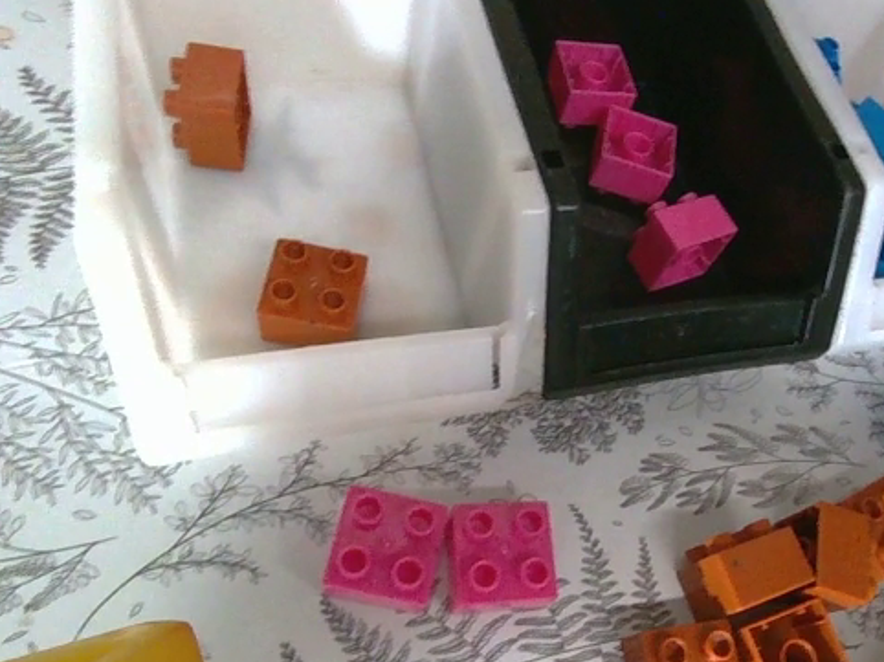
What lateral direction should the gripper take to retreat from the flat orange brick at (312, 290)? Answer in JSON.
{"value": "right"}
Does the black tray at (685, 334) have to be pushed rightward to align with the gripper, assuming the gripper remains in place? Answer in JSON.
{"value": false}
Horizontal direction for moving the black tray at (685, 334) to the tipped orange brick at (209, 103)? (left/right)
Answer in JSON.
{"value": "left"}
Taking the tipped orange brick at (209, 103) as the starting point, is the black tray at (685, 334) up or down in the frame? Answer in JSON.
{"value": "down"}
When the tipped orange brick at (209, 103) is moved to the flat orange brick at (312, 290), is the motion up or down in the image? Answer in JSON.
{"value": "down"}
